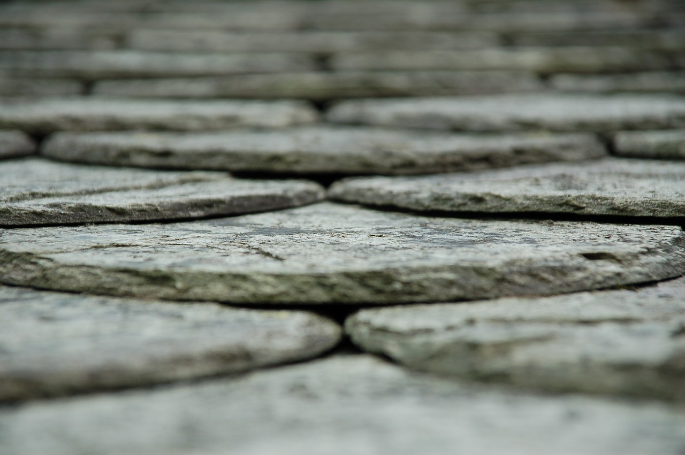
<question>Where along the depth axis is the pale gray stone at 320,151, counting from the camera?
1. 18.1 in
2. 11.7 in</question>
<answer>2</answer>
